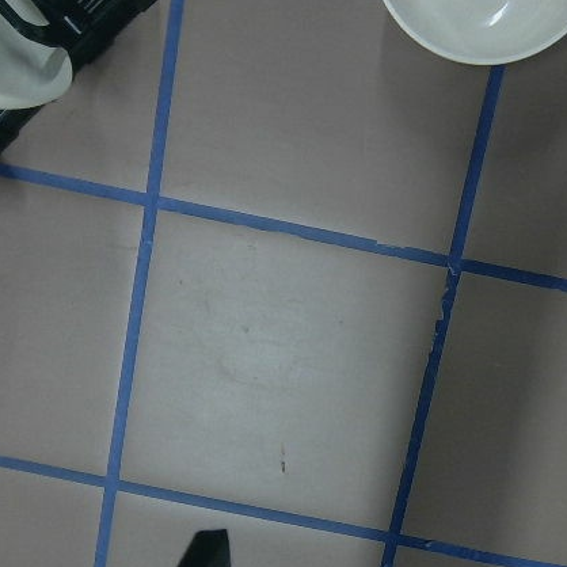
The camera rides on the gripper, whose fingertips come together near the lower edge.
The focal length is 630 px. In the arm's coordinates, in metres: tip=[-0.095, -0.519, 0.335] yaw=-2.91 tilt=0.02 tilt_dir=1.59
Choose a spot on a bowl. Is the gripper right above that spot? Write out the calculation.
Bowl: at (482, 26)
Where the gripper would land: (390, 327)
Gap right in the picture: about 0.067 m
Gap up in the picture: about 0.220 m
Picture right, in the arm's axes = (cos(yaw), sin(yaw)) = (cos(-2.91), sin(-2.91)) = (-0.973, -0.230)
Picture up, in the arm's axes = (-sin(yaw), cos(yaw)) = (0.230, -0.973)
Move = gap right * picture right + gap up * picture up = 0.067 * (-0.973, -0.230) + 0.220 * (0.230, -0.973) = (-0.015, -0.229) m
Goal = tip + move = (-0.095, -0.519) + (-0.015, -0.229) = (-0.110, -0.748) m
Length of the move = sqrt((-0.015)^2 + (-0.229)^2) = 0.229 m
Lined up (within 0.02 m)? 0.229 >= 0.02, so no
